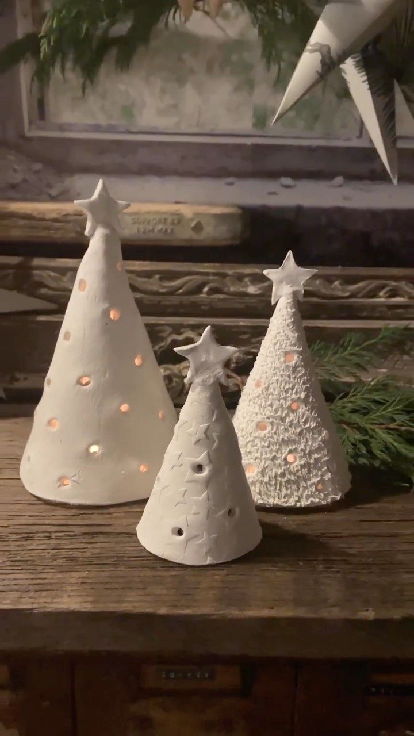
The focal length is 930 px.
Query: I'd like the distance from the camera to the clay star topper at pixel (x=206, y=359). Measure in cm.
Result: 52.5 cm from the camera.
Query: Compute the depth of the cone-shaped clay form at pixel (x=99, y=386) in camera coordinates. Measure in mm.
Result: Depth: 569 mm.
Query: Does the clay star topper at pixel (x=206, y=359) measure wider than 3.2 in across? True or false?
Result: False.
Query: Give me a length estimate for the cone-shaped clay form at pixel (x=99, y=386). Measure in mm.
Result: 197 mm, roughly.
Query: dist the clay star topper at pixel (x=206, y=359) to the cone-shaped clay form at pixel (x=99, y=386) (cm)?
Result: roughly 8.1 cm
